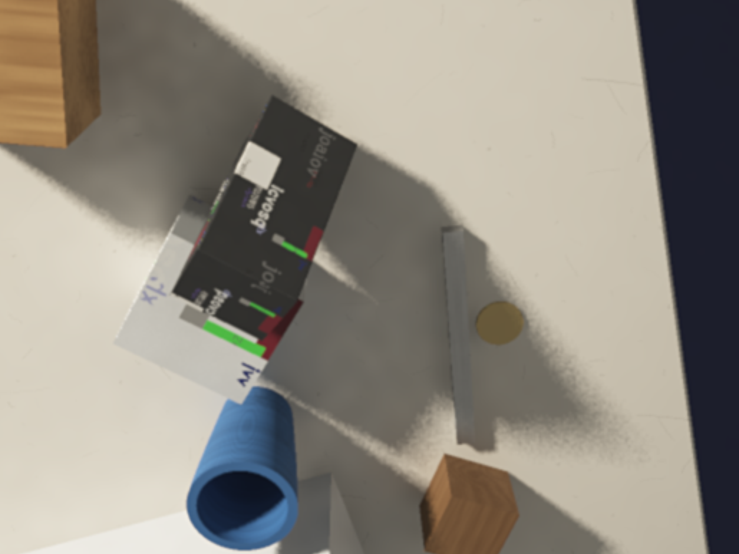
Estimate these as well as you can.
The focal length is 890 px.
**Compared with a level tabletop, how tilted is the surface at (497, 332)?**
0 degrees.

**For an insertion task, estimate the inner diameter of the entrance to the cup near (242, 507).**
0.04 meters.

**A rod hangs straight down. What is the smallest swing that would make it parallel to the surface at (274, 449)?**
4 degrees.

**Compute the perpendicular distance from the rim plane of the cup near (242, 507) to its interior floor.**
0.07 meters.

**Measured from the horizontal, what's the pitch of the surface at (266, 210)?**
57 degrees.

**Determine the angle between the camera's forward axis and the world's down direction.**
24 degrees.

